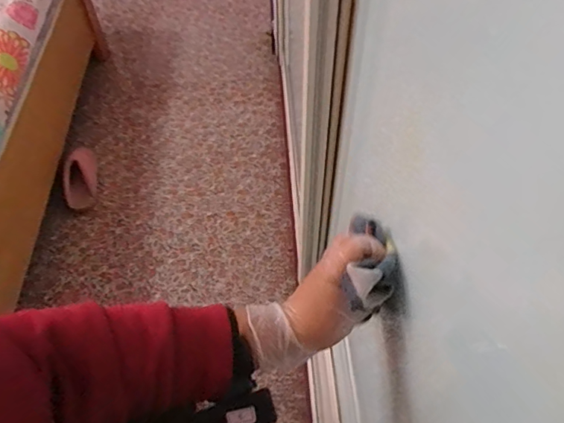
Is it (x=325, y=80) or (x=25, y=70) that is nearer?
(x=325, y=80)

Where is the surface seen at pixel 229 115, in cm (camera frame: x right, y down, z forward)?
(-18.0, -33.3, 163.6)

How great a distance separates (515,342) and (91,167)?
123.7cm

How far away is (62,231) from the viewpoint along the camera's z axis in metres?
1.31

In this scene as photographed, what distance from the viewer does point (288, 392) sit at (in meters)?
1.12

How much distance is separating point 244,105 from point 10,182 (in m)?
0.81

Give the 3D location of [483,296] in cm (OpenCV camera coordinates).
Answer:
(44.3, 18.7, 104.1)

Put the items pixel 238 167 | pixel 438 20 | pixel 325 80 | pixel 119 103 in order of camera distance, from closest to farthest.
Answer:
pixel 325 80 < pixel 438 20 < pixel 238 167 < pixel 119 103

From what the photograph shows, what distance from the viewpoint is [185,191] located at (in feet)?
4.71

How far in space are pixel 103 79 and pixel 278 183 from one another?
77.6 centimetres

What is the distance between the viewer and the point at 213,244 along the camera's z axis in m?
1.34

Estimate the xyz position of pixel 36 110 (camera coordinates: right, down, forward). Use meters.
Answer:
(-0.634, -0.260, 1.221)

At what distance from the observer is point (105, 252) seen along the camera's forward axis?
129.8 centimetres

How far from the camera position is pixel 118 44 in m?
1.86

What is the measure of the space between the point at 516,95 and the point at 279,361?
78.9cm

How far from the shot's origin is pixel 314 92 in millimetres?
648

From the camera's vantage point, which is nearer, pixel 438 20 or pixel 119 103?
pixel 438 20

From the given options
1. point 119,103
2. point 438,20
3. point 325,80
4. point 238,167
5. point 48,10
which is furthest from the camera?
point 119,103

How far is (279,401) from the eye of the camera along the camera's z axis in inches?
43.64

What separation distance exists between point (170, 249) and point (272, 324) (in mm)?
970

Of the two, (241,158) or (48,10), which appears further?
(241,158)

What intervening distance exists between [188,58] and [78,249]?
0.89m

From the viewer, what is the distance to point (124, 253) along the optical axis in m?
1.30
